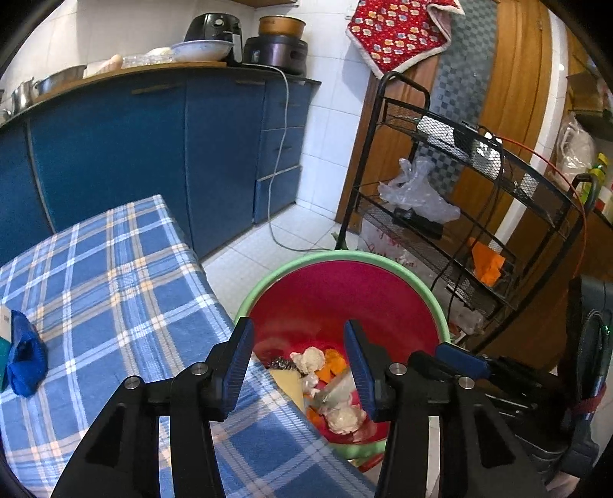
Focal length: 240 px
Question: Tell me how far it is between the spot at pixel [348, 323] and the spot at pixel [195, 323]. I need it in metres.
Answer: 0.133 m

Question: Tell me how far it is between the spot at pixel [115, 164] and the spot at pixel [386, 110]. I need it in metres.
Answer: 0.648 m

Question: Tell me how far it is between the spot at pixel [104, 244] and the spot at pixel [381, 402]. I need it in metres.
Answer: 0.335 m

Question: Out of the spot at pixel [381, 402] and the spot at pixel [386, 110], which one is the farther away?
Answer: the spot at pixel [386, 110]

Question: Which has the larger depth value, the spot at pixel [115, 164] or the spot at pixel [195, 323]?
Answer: the spot at pixel [115, 164]

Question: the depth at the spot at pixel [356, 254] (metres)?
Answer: 0.306 m

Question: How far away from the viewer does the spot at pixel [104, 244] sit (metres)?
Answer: 0.228 m

